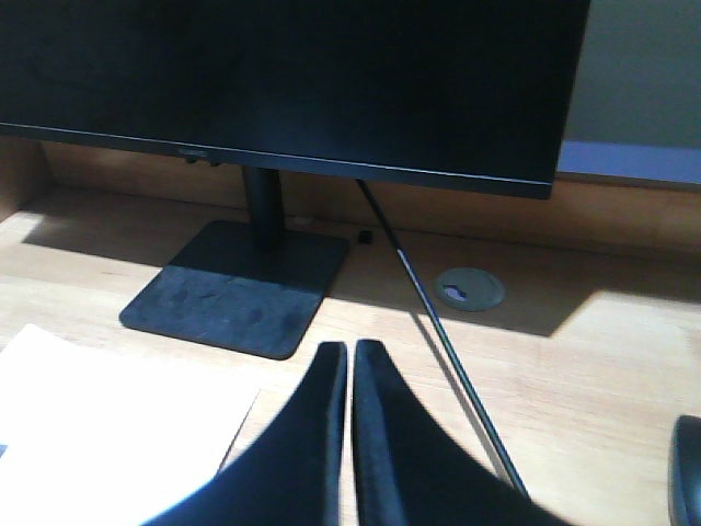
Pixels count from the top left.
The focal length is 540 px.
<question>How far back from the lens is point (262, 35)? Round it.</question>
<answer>roughly 37 cm</answer>
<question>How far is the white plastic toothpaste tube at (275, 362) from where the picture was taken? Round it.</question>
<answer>I don't see the white plastic toothpaste tube anywhere in the frame.</answer>
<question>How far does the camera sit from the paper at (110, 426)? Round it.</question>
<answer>roughly 41 cm</answer>
